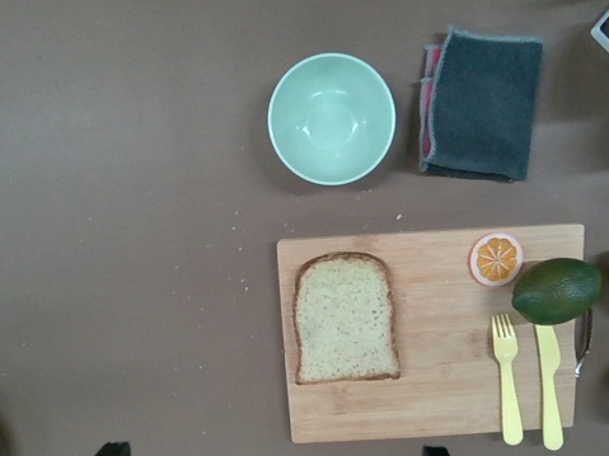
The span of the orange slice from edge to edge is 57 millimeters.
